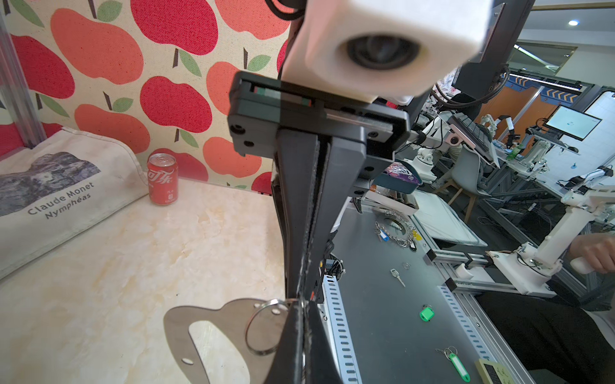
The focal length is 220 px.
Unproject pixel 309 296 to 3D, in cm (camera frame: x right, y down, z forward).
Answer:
(0.3, 4.8, 10.2)

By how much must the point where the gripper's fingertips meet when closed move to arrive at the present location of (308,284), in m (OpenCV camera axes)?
(0.003, -0.008, 0.008)

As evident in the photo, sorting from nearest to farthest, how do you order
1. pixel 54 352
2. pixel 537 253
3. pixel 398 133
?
pixel 398 133
pixel 54 352
pixel 537 253

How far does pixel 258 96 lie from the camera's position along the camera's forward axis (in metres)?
0.109

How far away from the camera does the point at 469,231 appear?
1190 millimetres

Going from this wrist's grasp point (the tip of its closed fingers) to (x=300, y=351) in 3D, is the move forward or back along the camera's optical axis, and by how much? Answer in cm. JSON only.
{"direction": "back", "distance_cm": 2.6}

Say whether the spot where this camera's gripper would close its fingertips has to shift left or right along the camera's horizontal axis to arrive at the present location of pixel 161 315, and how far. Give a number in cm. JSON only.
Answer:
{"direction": "left", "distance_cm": 24.9}

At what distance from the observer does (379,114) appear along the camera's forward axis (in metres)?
0.121

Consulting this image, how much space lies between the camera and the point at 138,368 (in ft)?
1.058

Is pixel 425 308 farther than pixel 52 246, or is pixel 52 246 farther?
pixel 425 308

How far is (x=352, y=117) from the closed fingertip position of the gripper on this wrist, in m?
0.095

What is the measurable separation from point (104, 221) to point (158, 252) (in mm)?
146

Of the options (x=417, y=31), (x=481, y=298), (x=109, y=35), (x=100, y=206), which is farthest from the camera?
(x=481, y=298)

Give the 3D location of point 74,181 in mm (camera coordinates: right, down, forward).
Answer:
(-470, -11, 442)

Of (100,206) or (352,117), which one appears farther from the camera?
(100,206)

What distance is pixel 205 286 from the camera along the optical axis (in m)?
0.440

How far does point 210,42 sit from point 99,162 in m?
0.373

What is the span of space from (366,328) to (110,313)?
490mm

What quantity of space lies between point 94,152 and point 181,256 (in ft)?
1.029

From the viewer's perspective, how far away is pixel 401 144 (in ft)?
0.432

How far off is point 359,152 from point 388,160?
0.138ft

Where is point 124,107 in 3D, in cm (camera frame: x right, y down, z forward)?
(-49.8, -21.1, 60.3)

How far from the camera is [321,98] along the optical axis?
0.378ft

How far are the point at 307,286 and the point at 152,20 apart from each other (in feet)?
2.228

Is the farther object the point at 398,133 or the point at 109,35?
the point at 109,35

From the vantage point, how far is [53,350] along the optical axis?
0.310 metres

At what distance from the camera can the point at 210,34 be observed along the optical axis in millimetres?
530
